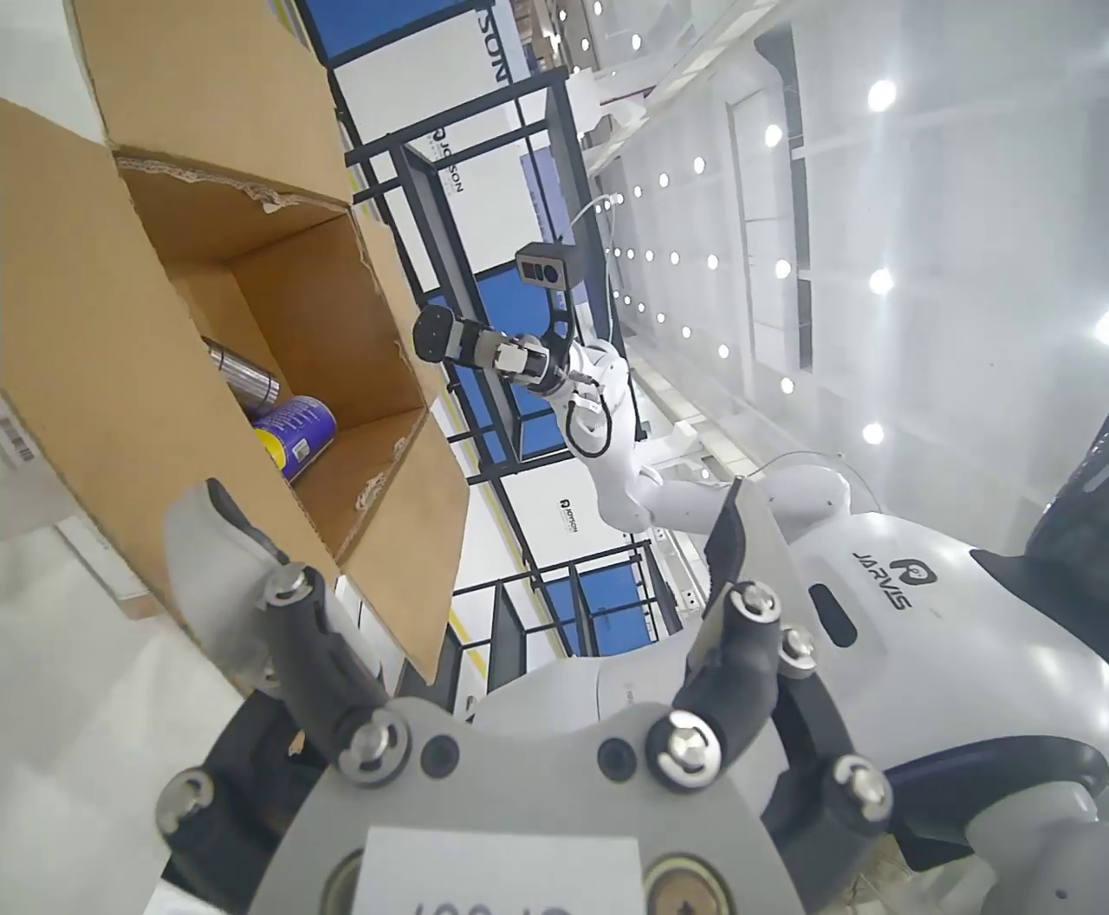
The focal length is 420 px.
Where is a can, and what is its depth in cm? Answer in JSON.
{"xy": [298, 430], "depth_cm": 39.3}
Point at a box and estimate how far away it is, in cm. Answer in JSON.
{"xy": [171, 239], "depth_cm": 29.7}
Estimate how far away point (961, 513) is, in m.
4.075
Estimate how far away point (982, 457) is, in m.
3.789
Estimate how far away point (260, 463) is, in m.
0.200
